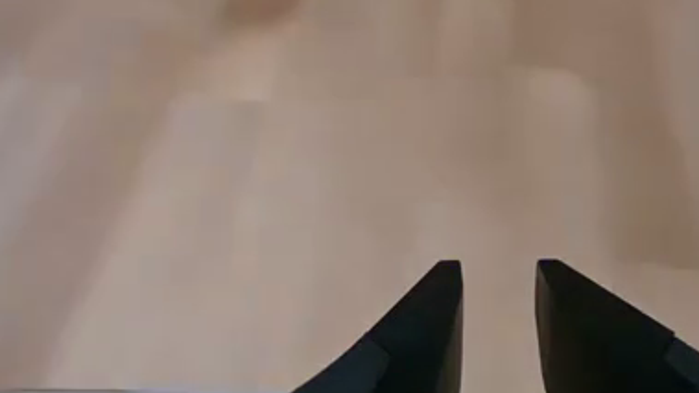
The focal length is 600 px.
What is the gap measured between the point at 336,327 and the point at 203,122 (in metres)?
0.136

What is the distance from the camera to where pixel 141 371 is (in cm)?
25.5

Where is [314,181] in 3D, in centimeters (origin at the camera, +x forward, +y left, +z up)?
(30.8, 1.7, 0.8)

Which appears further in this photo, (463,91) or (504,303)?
(463,91)

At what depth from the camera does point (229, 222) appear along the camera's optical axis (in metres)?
0.295

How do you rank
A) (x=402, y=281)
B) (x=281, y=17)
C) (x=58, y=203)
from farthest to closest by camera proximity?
1. (x=281, y=17)
2. (x=58, y=203)
3. (x=402, y=281)

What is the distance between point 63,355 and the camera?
0.260 meters

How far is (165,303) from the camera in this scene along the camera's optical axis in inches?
10.70

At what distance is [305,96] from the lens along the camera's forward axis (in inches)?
13.41

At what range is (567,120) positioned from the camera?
12.99 inches

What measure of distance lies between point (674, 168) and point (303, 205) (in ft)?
0.667

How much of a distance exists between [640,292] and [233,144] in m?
0.217

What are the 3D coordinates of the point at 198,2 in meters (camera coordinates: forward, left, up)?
(0.387, 0.093, 0.121)

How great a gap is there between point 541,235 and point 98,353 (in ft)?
0.662

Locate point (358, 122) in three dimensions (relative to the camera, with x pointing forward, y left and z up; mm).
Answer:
(330, -6, 40)

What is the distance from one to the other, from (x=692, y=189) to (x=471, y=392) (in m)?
0.170

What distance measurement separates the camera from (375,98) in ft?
1.115

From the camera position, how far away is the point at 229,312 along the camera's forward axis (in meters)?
0.269

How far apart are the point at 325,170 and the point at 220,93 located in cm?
7.9

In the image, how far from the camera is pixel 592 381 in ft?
0.236

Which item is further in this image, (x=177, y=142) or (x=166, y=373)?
(x=177, y=142)

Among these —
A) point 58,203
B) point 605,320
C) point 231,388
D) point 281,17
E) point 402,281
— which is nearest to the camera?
point 605,320
